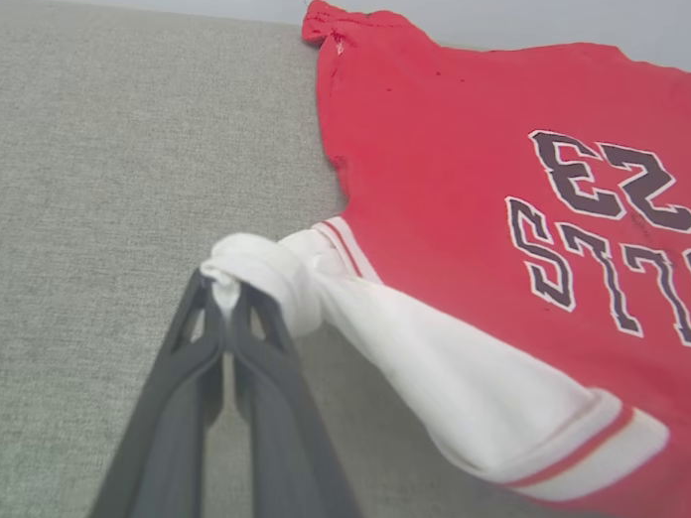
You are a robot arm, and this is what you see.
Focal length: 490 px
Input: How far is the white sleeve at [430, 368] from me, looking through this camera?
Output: 122 millimetres
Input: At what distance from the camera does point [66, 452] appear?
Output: 154 millimetres
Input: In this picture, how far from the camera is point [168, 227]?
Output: 219 millimetres
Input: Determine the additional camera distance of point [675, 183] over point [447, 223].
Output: 80 millimetres
